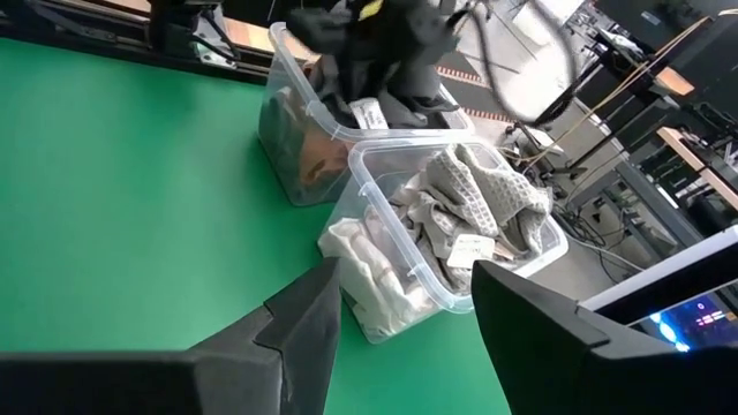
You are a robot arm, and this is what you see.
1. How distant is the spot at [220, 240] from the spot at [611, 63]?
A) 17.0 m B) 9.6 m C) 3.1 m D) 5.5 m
C
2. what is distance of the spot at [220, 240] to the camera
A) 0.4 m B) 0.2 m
A
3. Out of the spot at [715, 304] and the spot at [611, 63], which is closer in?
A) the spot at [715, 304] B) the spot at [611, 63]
A
